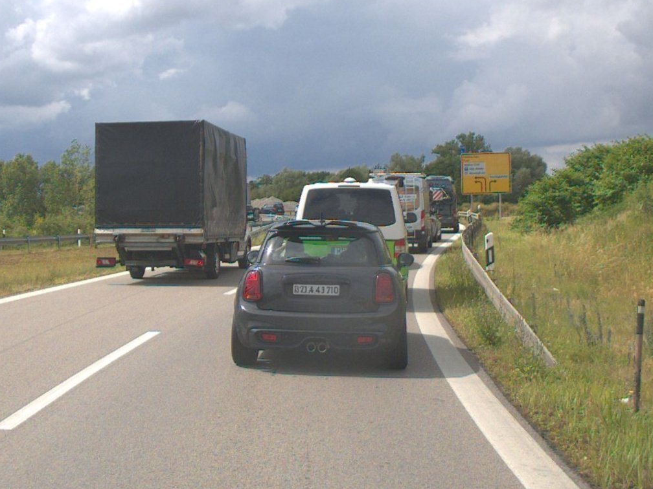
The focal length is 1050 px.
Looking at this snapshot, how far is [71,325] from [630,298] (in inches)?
328

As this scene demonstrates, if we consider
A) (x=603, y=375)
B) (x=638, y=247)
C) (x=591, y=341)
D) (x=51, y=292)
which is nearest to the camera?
(x=603, y=375)

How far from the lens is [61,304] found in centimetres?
1703

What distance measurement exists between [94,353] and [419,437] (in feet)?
16.3

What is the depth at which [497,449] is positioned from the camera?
723cm

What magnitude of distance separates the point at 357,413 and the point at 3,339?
233 inches

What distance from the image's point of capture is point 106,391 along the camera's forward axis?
8.80 m

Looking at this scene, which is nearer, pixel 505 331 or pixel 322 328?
pixel 322 328

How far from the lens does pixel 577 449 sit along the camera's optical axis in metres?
7.20

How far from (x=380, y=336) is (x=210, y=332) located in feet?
12.7

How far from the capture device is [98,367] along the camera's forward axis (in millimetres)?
10185

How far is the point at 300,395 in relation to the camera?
8.73 m

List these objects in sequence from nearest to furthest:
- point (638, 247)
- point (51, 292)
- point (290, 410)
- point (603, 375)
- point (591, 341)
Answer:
point (290, 410) → point (603, 375) → point (591, 341) → point (51, 292) → point (638, 247)

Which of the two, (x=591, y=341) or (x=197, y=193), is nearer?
(x=591, y=341)

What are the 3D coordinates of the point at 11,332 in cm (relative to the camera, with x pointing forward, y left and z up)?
(1316, 402, -108)

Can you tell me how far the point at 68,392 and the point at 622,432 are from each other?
4471 millimetres

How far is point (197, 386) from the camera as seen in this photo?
900cm

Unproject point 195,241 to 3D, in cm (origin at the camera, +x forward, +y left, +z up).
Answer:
(2080, 261, 5)

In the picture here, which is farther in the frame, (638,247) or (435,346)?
(638,247)

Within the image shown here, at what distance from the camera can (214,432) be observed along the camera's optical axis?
24.1 ft

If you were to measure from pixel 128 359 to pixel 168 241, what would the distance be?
33.5ft

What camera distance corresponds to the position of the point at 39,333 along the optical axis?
13.0 metres

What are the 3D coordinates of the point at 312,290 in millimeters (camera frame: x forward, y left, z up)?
(9994, 138, -420)
